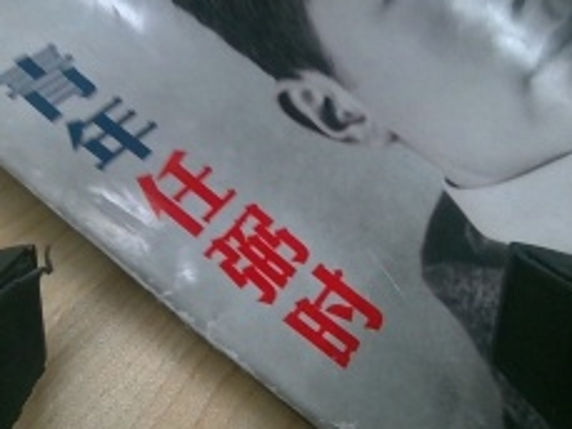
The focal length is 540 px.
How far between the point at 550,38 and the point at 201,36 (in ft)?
0.319

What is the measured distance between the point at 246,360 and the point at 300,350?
0.44 inches

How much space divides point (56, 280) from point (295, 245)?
5.1 cm

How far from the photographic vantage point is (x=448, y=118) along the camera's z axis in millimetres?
139

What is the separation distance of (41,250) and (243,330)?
0.158 ft

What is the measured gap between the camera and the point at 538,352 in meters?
0.085

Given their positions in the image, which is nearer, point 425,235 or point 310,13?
point 425,235

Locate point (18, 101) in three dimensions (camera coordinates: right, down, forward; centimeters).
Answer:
(-5.8, -2.5, 11.1)

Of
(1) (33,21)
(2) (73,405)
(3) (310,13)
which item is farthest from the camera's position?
(3) (310,13)

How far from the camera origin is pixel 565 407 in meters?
0.079

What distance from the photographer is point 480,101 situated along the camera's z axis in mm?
145

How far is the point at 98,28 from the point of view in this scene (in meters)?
0.119

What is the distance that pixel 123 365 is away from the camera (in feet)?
0.338

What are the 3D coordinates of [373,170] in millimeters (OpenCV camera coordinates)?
(19, -9, 123)

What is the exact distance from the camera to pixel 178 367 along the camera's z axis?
10.6 centimetres

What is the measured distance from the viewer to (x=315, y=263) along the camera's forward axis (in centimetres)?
10.8

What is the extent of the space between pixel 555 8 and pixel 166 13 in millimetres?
111

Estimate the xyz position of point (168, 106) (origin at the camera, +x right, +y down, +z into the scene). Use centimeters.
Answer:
(-2.7, -2.5, 12.2)

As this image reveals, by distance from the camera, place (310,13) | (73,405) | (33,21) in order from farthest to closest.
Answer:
(310,13), (33,21), (73,405)

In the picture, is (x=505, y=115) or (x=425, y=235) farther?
(x=505, y=115)

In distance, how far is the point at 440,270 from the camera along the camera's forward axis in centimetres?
11.2

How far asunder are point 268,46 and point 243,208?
45 mm

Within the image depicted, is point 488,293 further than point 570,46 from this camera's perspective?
No
